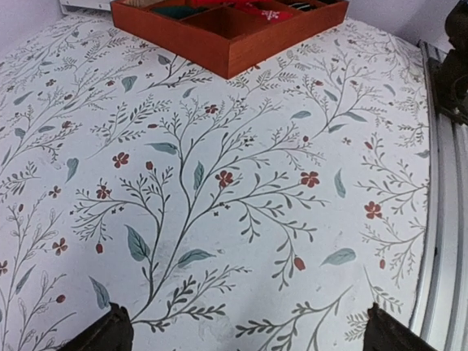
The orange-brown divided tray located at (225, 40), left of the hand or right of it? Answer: The answer is left.
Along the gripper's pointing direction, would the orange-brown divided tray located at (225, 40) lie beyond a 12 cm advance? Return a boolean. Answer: True
